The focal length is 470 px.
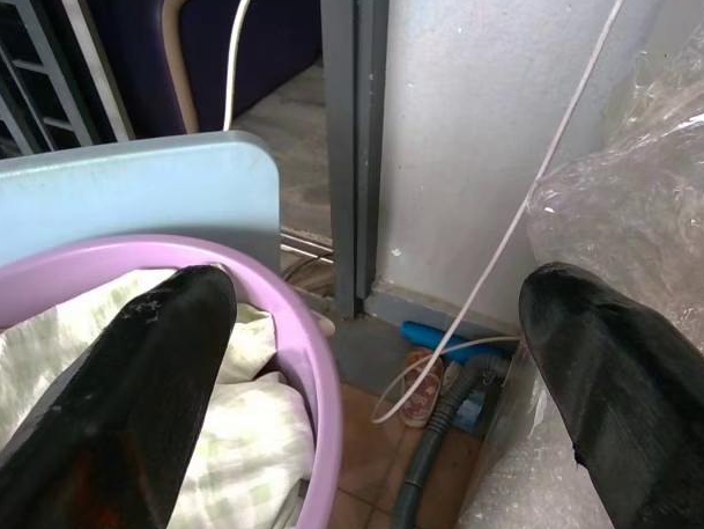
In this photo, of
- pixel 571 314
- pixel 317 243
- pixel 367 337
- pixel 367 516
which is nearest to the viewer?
pixel 571 314

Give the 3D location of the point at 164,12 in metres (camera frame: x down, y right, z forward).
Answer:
(-0.651, -0.484, 1.196)

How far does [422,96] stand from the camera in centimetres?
72.0

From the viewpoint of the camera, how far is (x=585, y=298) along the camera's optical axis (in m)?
0.081

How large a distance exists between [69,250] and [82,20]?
0.926 meters

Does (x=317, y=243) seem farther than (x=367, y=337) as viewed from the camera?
Yes

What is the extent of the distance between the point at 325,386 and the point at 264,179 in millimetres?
198

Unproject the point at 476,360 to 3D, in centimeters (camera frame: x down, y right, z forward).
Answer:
(18.2, 23.6, 88.2)

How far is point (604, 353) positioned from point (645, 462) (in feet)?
0.052

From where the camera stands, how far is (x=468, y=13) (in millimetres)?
619

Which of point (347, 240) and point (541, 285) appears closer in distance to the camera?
point (541, 285)

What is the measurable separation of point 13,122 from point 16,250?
946mm

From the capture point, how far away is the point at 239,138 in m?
0.381

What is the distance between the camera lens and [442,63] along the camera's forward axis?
675mm

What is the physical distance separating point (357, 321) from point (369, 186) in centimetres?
34.9

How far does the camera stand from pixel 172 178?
379mm

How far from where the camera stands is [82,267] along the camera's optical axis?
368 millimetres

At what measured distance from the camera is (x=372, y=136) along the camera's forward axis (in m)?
0.757

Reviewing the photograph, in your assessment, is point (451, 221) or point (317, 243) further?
point (317, 243)

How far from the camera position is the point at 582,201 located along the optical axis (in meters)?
0.146

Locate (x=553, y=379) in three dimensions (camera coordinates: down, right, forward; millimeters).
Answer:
(23, 40, 93)

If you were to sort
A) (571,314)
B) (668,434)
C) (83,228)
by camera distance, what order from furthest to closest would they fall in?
(83,228) → (571,314) → (668,434)

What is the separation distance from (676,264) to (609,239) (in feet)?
0.067
